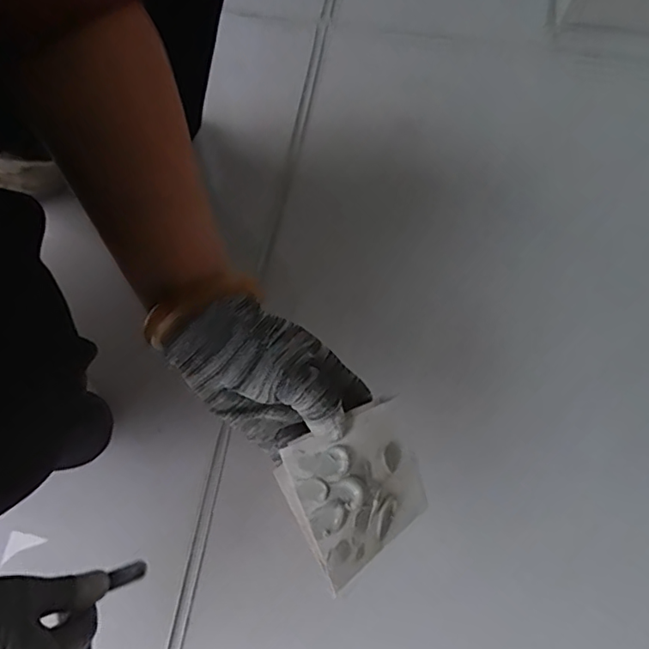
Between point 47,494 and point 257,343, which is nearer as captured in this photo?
point 257,343

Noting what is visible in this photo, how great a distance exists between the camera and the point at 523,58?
2.592ft

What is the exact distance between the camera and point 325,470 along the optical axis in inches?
12.56

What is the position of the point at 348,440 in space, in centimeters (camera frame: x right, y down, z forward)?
(1.4, 6.8, 32.6)

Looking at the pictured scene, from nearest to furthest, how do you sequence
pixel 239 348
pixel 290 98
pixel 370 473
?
1. pixel 239 348
2. pixel 370 473
3. pixel 290 98

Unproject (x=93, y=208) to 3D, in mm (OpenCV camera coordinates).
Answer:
(-140, -70, 336)

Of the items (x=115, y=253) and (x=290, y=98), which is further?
(x=290, y=98)

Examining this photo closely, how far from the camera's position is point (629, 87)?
715mm

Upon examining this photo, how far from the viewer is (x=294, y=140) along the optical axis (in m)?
0.699

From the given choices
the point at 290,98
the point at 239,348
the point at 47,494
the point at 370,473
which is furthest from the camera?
the point at 290,98

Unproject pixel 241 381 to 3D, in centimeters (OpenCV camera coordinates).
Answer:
(-4.5, 3.1, 30.2)

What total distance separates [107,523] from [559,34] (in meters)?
0.794

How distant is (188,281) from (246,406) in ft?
0.265

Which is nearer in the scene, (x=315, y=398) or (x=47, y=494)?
(x=315, y=398)

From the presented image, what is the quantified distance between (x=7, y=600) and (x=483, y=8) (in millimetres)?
925

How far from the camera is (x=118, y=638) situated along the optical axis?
0.477m

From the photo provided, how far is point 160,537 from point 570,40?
775 mm

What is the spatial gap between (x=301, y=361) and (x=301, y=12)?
636 millimetres

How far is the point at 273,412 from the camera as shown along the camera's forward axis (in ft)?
1.084

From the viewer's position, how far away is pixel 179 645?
0.485m

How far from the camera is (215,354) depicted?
299 millimetres

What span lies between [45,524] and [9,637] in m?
0.182

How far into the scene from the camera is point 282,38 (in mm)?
740
